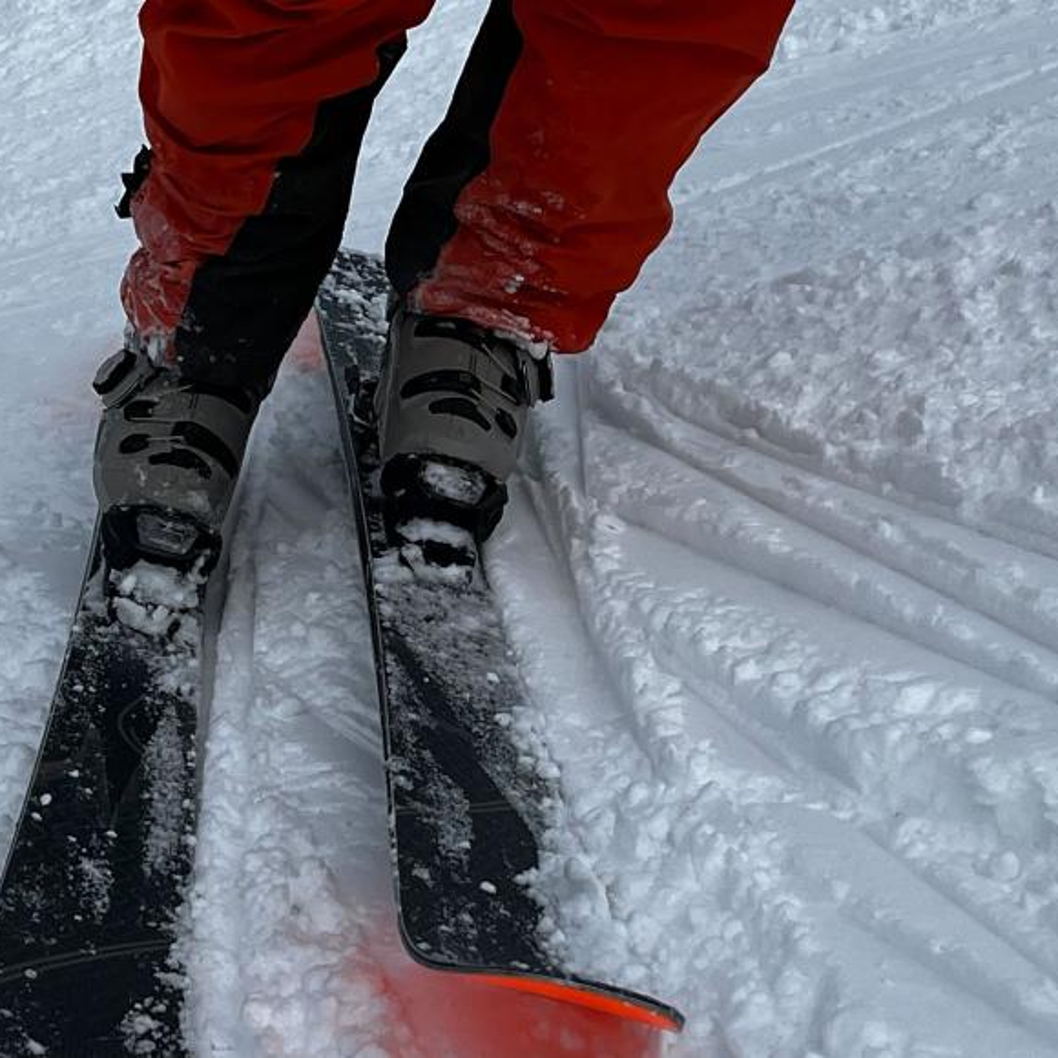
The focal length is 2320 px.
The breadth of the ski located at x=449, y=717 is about 0.4 feet.
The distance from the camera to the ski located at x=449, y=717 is 6.9 feet.
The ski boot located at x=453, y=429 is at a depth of 7.6 feet.
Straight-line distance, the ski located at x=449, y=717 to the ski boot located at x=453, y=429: 1.2 feet.
